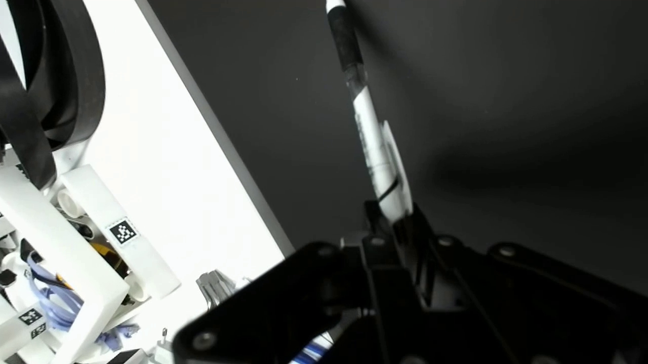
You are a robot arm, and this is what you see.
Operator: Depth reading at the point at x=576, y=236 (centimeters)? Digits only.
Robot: 20
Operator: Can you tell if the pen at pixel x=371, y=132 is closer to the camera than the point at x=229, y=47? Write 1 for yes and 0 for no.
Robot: 1
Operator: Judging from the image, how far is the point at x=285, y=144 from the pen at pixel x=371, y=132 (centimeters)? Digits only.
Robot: 11
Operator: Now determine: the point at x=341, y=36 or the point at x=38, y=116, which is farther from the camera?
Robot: point at x=38, y=116
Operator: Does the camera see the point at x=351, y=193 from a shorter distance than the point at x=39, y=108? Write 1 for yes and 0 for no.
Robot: 1
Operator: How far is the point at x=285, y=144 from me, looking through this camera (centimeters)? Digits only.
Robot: 26
